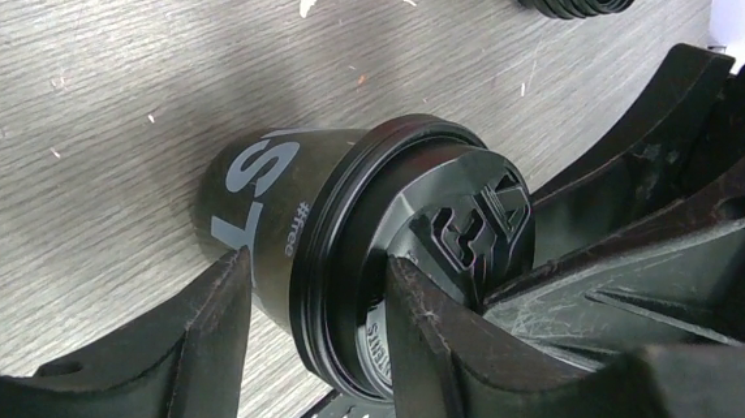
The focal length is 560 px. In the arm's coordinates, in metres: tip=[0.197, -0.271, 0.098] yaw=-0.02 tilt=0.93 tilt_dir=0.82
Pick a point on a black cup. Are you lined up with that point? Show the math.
Black cup: pixel (334, 198)
Going straight down, the gripper lands at: (314, 266)
Offset right in the image ≈ 0.003 m
Offset up in the image ≈ 0.018 m
Image right, in the arm's axes = (cos(yaw), sin(yaw)) = (cos(-0.02), sin(-0.02)) = (1.000, -0.020)
Image up, in the arm's axes = (-sin(yaw), cos(yaw)) = (0.020, 1.000)
Move = offset right * image right + offset up * image up = 0.003 * (1.000, -0.020) + 0.018 * (0.020, 1.000) = (0.003, 0.018) m
New position = tip + move = (0.197, -0.271) + (0.003, 0.018) = (0.200, -0.253) m
Distance to move = sqrt(0.003^2 + 0.018^2) = 0.018 m
Lined up (within 0.02 m)? 0.018 < 0.02, so yes
